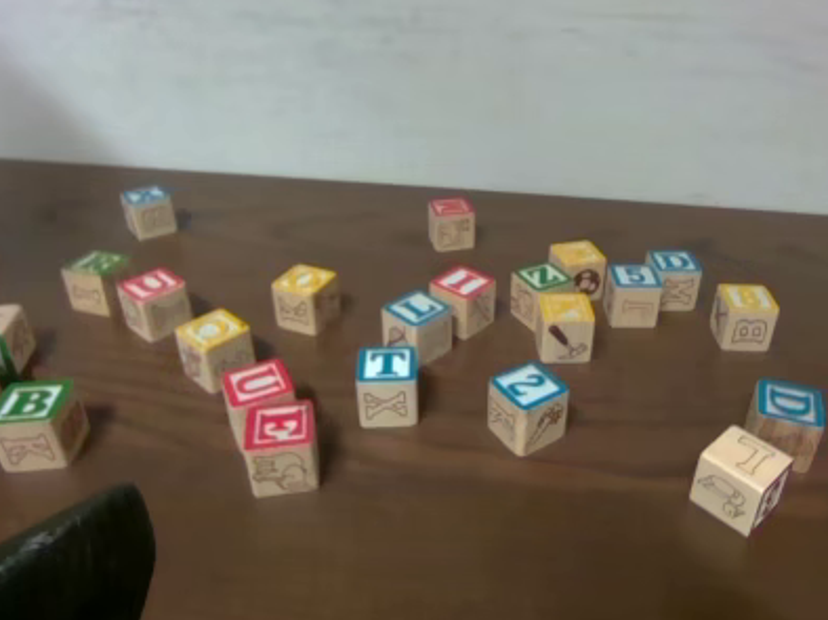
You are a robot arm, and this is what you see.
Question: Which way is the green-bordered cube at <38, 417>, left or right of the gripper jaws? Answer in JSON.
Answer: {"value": "left"}

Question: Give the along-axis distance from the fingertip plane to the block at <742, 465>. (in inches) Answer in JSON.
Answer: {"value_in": 7}

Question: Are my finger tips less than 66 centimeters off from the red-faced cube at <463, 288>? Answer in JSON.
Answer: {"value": true}

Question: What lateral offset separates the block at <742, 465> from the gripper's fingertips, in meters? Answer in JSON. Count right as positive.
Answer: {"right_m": 0.11}

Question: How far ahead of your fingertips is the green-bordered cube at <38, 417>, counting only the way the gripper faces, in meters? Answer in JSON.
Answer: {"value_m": 0.19}

